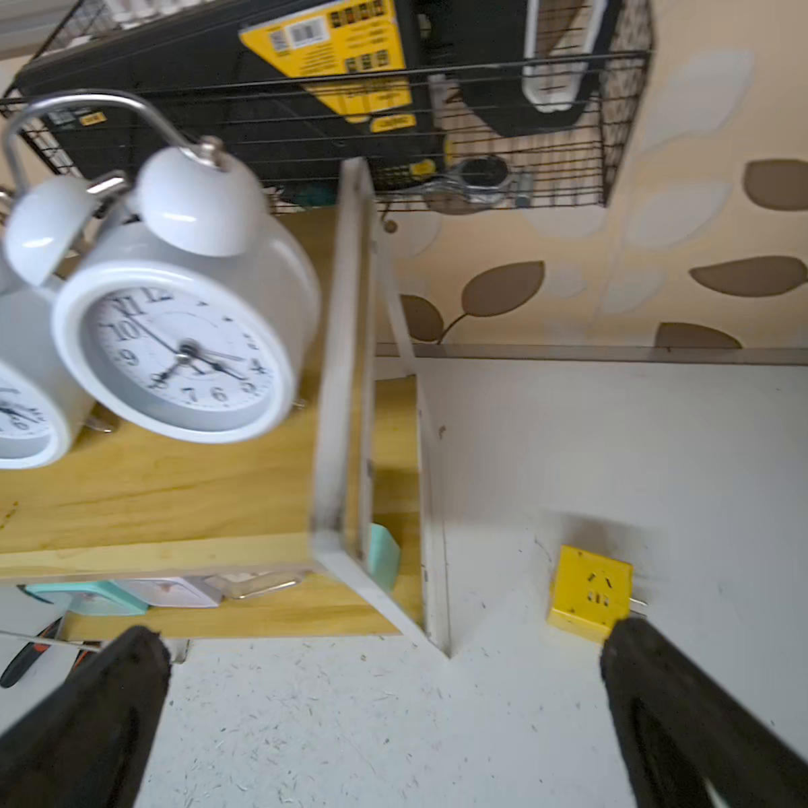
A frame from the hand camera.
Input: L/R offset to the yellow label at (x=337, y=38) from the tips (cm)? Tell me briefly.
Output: Probably 2.2 centimeters left.
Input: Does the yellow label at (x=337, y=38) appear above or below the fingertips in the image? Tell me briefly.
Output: In the image, the yellow label at (x=337, y=38) is above the fingertips.
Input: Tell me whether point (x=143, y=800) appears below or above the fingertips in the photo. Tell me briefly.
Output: Point (x=143, y=800) appears below the fingertips in the photo.
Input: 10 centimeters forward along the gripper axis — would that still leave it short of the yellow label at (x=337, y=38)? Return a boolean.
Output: true
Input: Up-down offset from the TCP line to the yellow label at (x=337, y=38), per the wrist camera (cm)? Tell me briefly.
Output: Estimate: 13.5 centimeters up.
